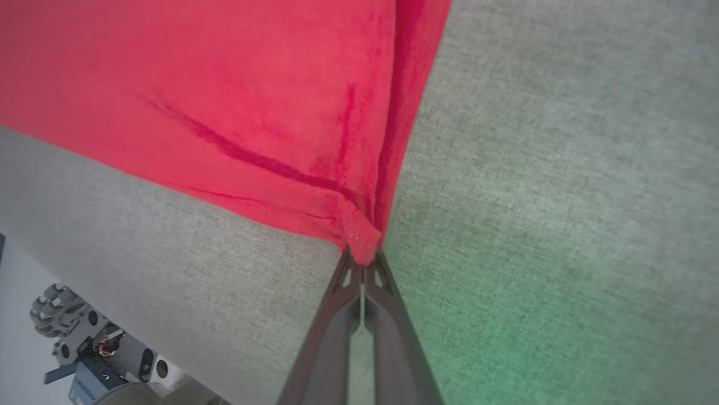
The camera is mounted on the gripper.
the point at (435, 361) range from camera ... 101 millimeters
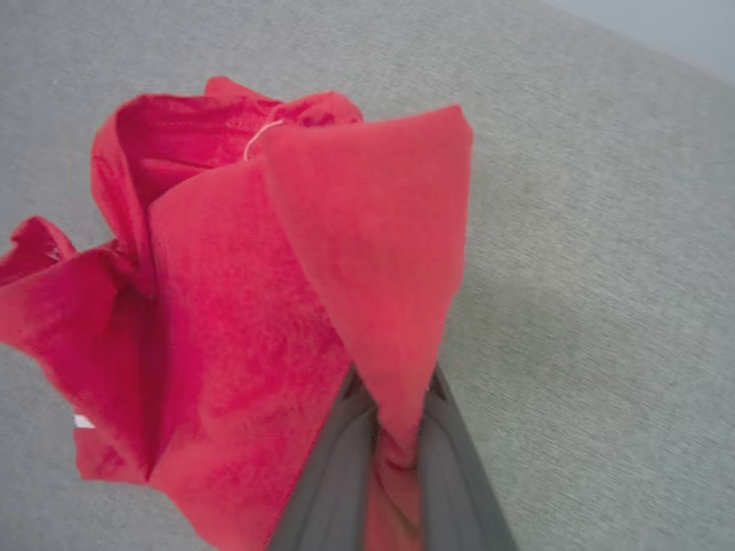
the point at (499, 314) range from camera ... 187 millimeters
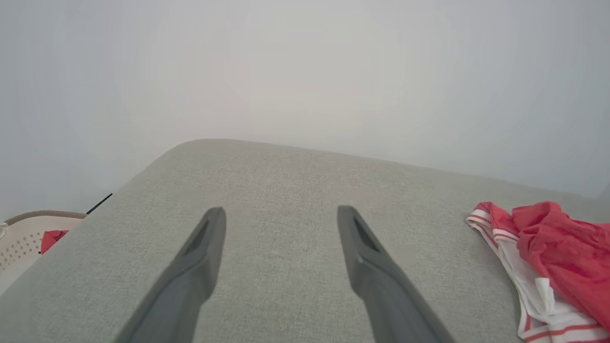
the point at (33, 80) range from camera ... 600 millimeters
